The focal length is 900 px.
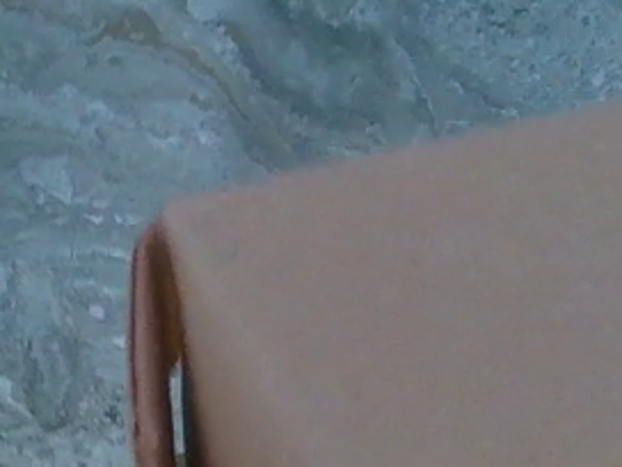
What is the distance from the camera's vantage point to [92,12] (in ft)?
0.552

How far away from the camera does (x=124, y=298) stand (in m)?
0.161

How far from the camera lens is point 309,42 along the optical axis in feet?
0.606

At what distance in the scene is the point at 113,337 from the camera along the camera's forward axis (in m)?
0.159

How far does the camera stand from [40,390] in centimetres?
15.3

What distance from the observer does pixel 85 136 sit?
0.537 feet

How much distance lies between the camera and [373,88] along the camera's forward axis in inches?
7.42

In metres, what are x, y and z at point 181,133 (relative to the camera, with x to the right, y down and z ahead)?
(-0.025, -0.019, 0.171)

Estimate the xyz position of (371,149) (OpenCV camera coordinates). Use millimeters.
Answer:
(12, -17, 186)

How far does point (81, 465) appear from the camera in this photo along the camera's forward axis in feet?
0.502

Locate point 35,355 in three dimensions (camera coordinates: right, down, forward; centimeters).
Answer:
(-4.9, 2.2, 15.3)

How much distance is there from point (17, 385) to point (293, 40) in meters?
0.087

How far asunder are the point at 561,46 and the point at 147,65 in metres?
0.094

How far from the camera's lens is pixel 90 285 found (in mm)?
159
